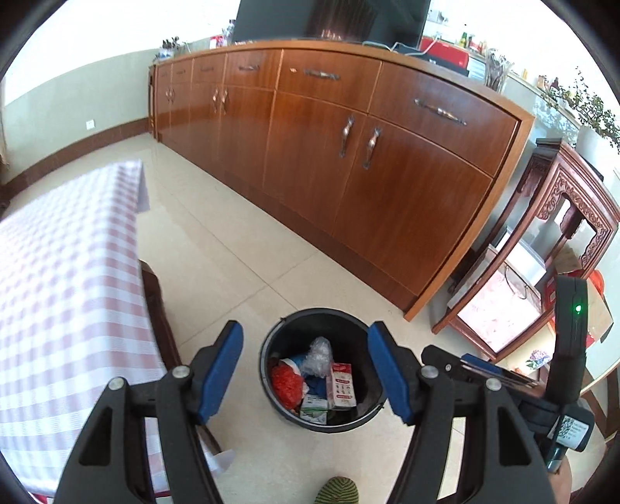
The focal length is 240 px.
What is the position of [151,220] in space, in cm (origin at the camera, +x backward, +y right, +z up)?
(-93.5, -70.7, 20.7)

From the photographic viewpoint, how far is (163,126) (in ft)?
4.800

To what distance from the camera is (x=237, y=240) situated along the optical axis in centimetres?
93.1

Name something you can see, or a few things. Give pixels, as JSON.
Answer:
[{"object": "checked table", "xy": [57, 290]}]

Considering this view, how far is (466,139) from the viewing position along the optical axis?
413 mm

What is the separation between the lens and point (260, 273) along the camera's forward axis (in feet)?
2.725

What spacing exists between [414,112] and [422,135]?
2.55 inches

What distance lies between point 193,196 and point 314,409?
112.2cm

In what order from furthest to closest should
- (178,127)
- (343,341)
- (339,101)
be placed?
1. (178,127)
2. (339,101)
3. (343,341)

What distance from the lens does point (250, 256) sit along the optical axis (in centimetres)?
88.0

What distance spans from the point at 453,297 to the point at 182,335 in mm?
894

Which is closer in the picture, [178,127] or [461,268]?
[461,268]

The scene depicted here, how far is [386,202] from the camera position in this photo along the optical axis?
2.166 ft

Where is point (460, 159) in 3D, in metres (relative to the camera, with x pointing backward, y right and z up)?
(-0.450, 0.392, 0.261)

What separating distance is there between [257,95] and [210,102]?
40.5 centimetres

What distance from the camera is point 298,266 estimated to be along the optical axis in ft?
2.911

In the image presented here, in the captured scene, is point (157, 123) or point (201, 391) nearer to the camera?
point (201, 391)

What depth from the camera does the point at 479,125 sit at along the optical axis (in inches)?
14.59
